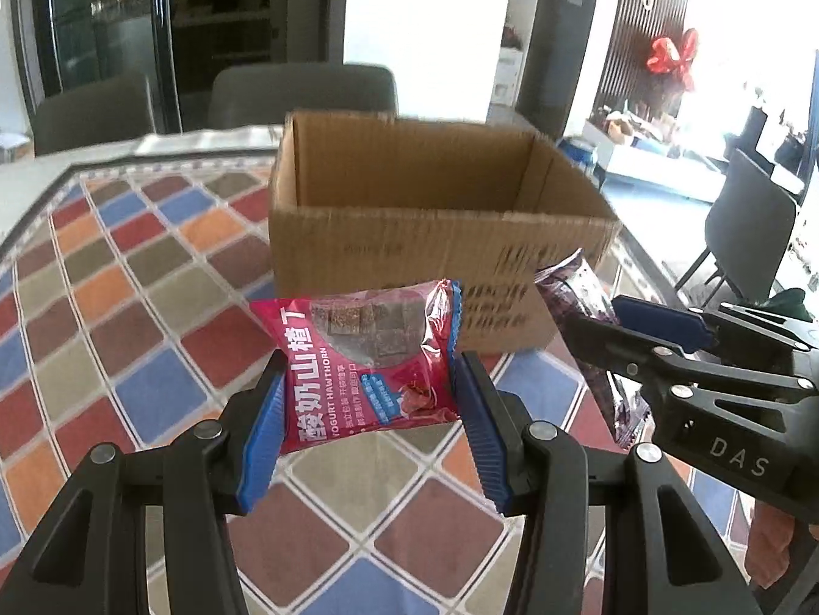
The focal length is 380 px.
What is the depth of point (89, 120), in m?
0.639
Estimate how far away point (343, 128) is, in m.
0.301
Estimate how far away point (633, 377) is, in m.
0.106
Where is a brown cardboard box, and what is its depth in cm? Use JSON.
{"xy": [462, 180], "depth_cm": 34.3}
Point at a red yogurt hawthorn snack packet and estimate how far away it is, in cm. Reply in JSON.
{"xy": [370, 356], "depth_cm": 10.9}
